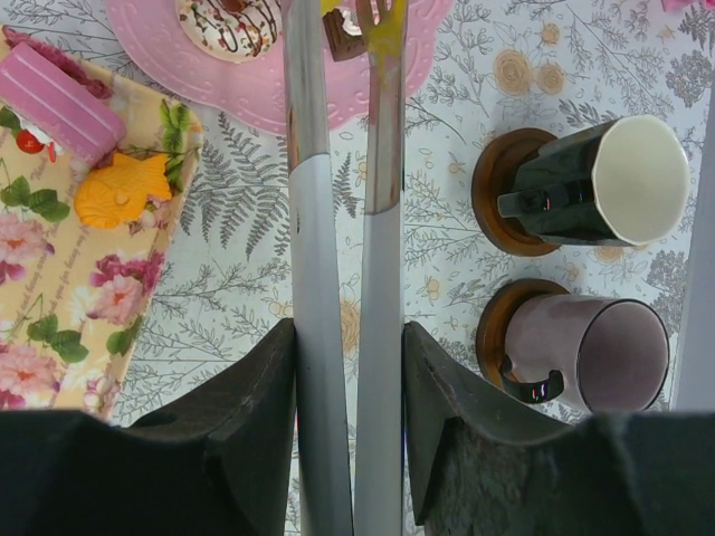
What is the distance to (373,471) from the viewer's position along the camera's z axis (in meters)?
0.124

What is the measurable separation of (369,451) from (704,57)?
575 mm

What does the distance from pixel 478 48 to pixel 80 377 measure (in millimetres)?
387

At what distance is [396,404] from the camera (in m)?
0.129

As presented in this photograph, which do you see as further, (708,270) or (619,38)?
(708,270)

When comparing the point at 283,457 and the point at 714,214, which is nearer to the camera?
the point at 283,457

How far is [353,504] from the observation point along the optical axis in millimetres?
128

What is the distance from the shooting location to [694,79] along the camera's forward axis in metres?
0.492

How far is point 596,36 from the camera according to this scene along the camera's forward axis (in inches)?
17.52

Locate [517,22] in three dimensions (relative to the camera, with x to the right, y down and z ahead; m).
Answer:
(0.137, -0.210, 0.414)

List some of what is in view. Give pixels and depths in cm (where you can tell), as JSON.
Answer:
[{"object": "drizzled doughnut", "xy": [230, 26], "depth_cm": 29.6}, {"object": "grey mug", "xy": [580, 352]}, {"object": "black mug", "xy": [591, 184], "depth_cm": 29.6}, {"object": "brown coaster", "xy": [495, 179], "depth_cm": 39.5}, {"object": "pink stand", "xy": [244, 95], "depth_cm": 32.5}]

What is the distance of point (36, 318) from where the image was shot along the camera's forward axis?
0.291m

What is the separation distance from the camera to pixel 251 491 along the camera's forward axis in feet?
0.251

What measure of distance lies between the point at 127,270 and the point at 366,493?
246 mm

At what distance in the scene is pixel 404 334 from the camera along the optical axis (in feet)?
0.436

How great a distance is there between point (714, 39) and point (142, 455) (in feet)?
2.125

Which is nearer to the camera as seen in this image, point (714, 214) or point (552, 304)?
point (552, 304)

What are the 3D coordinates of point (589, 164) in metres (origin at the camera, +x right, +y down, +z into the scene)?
(0.142, -0.063, 0.297)
